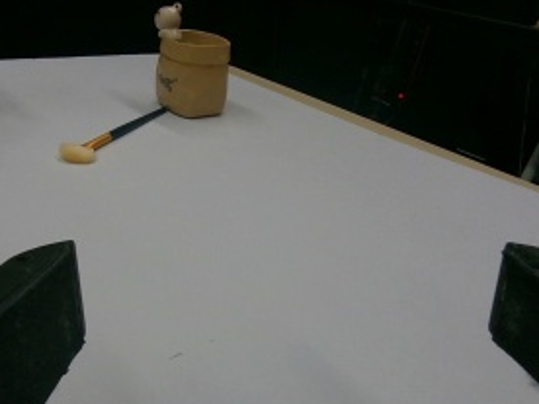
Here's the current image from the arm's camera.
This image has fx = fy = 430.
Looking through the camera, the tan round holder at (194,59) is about 425 mm away.
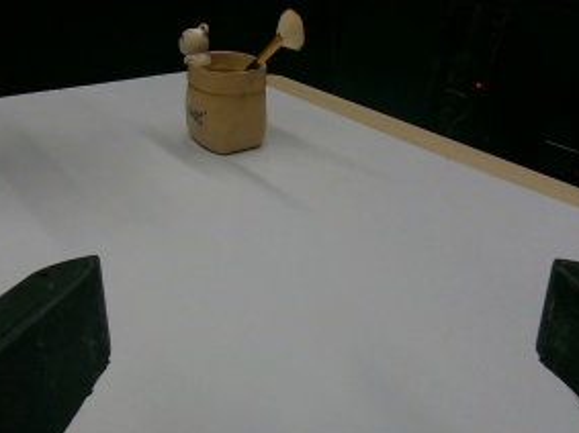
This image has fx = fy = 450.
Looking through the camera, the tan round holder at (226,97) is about 389 mm away.
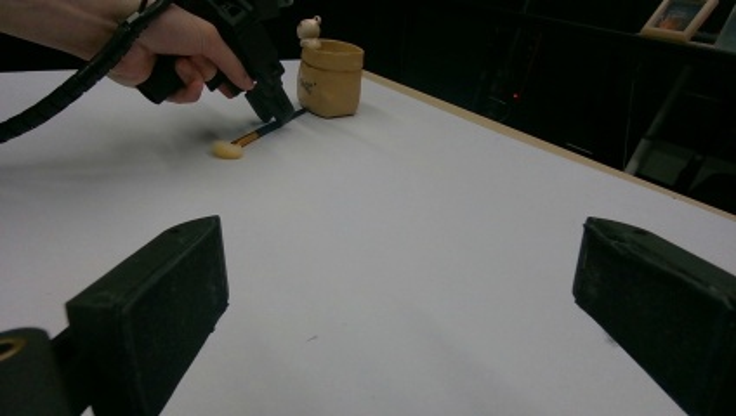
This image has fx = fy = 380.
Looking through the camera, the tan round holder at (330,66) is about 424 mm away.
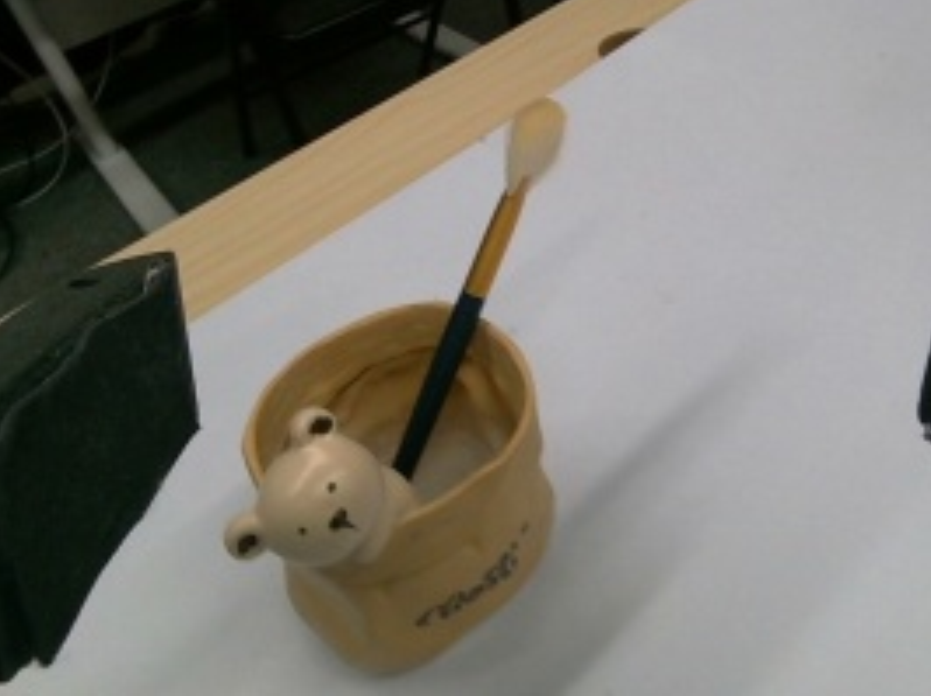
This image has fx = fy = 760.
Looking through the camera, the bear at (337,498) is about 155 mm away.
